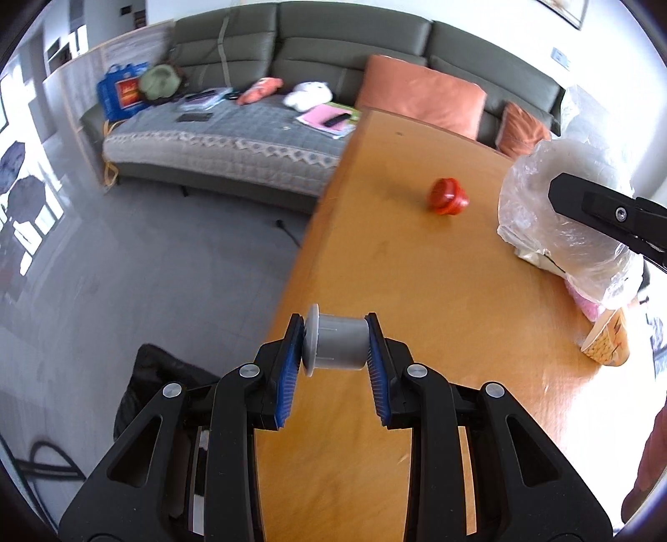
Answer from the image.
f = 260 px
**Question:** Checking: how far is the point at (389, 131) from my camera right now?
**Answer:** Approx. 15.3 inches

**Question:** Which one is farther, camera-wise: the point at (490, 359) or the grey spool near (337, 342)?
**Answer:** The point at (490, 359)

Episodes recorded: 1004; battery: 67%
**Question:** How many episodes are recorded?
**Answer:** 1004 episodes.

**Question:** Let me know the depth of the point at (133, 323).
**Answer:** Approx. 31.1 inches

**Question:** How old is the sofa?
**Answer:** Can't tell from the photo.

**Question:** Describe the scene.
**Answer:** A black gripper holds a small grey spool-like object over a wooden table in a living room. A red object and a clear plastic bag are also at the table, with another black gripper arm reaching in from the right. Behind it is a dark green-grey sofa with orange cushions and assorted items on it, above a shiny grey floor.

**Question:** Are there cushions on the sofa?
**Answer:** Yes, there are orange cushions on the sofa.

